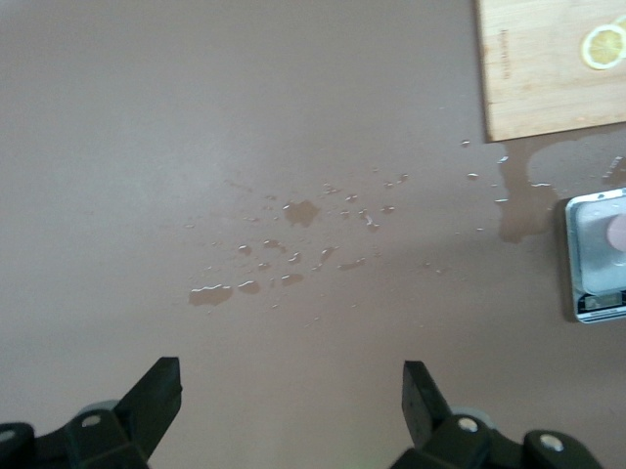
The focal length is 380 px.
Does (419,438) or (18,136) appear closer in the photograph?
(419,438)

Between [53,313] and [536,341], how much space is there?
0.795 meters

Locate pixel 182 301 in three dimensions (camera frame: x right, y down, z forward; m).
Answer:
(-0.216, 0.102, 0.611)

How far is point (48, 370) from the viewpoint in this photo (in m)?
0.630

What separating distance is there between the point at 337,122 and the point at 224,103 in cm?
17.1

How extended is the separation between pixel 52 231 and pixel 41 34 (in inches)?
11.37

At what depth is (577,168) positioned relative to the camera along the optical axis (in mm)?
577

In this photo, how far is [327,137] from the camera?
57.0 cm

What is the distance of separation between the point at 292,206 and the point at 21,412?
0.583 m

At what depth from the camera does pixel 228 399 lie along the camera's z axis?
638 mm

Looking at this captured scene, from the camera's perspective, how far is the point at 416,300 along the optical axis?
0.611 metres

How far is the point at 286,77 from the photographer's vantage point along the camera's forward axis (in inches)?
21.92

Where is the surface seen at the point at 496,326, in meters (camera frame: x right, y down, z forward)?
(0.295, 0.145, 0.618)

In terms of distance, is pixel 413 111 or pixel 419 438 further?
pixel 413 111

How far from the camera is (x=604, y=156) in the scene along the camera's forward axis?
0.575 m

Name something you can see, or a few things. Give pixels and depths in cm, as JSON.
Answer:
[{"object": "table", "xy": [291, 401], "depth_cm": 63.8}]

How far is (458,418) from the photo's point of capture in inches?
4.27

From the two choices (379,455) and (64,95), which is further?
(379,455)
